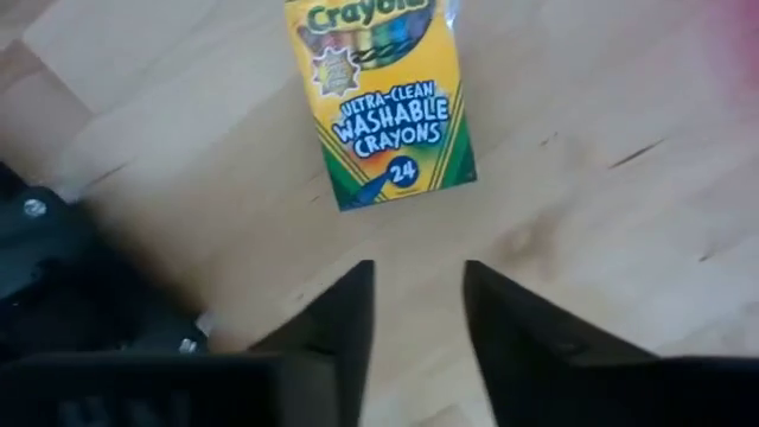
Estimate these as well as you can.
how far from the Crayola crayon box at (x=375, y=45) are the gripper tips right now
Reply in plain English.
The Crayola crayon box at (x=375, y=45) sits 0.112m from the gripper's fingertips.
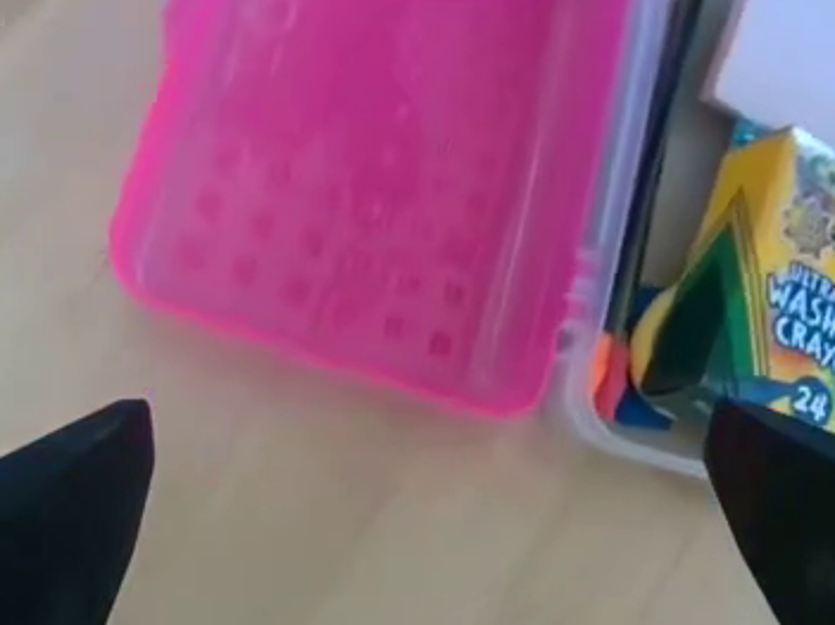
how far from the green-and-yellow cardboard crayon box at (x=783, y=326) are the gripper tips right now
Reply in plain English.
The green-and-yellow cardboard crayon box at (x=783, y=326) sits 0.168m from the gripper's fingertips.
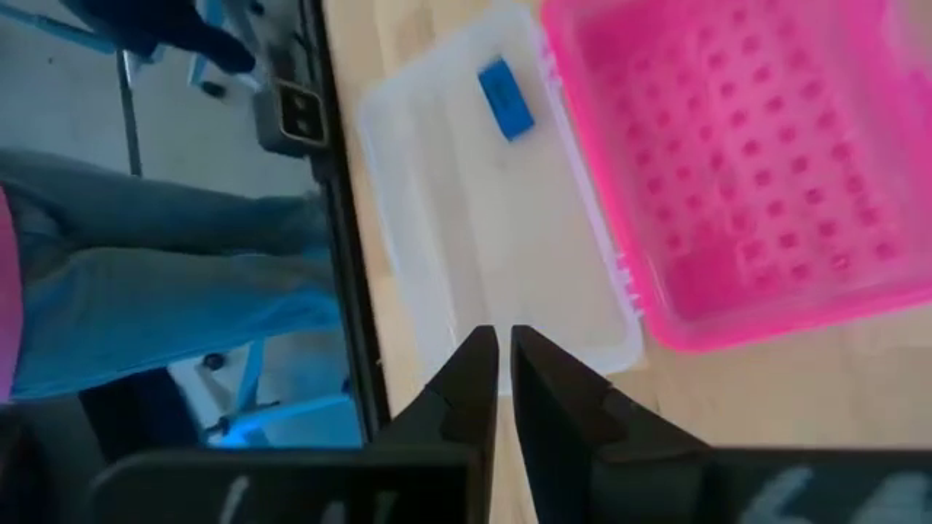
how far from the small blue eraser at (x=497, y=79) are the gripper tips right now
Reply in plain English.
The small blue eraser at (x=497, y=79) sits 0.236m from the gripper's fingertips.
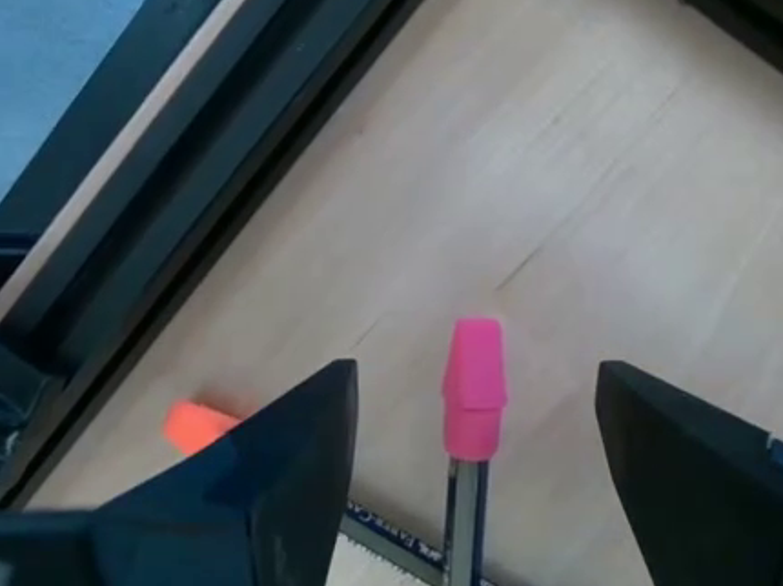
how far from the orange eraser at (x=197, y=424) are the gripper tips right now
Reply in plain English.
The orange eraser at (x=197, y=424) sits 0.065m from the gripper's fingertips.
